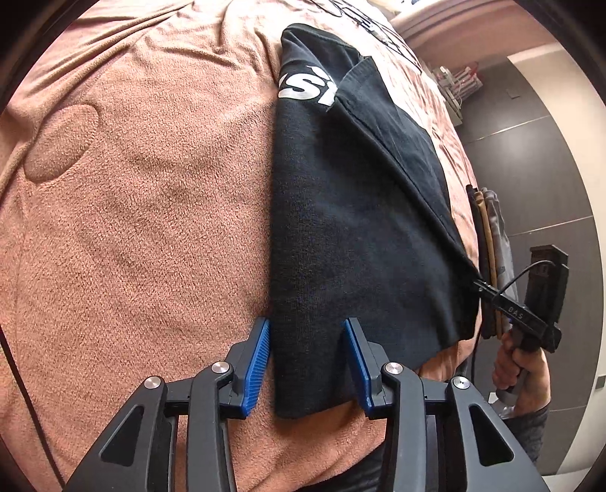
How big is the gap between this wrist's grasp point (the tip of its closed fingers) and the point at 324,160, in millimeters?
99

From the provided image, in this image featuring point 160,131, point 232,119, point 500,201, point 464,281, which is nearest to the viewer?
point 160,131

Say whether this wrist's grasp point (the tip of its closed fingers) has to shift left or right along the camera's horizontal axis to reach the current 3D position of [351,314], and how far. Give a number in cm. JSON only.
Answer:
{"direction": "right", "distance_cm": 2.7}

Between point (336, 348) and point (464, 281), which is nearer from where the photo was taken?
point (336, 348)

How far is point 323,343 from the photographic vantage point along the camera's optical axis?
0.11 meters

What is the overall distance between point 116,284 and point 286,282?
8.1 cm

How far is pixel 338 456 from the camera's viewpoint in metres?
0.11

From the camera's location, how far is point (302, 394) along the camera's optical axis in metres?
0.10

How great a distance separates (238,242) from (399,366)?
9.2 cm

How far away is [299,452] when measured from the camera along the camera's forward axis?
0.10 metres

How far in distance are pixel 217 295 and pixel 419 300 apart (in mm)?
154

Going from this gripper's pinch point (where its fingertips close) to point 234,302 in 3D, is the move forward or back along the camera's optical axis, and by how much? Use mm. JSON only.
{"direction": "back", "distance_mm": 23}

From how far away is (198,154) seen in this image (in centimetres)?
10.5

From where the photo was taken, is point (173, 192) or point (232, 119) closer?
point (173, 192)

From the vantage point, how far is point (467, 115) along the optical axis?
112.3cm

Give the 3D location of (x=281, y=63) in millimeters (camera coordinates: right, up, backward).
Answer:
(-19, 168, -144)

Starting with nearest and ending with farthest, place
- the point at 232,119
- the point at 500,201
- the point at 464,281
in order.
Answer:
the point at 232,119 < the point at 464,281 < the point at 500,201

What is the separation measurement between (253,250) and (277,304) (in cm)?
3.0

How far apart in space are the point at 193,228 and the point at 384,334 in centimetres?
13.3

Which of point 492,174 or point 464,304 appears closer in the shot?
point 464,304

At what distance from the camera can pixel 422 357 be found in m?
0.17

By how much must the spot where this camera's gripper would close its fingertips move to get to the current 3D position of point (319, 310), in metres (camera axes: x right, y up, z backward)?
(0.008, 0.010, 0.015)

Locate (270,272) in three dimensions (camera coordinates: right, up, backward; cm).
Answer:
(-1.7, -0.6, -11.7)

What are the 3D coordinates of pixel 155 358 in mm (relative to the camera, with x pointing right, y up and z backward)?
(-65, -42, -80)

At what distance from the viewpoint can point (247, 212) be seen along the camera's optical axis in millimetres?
120

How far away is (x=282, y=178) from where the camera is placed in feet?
0.40

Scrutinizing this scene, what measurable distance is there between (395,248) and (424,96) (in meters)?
0.50
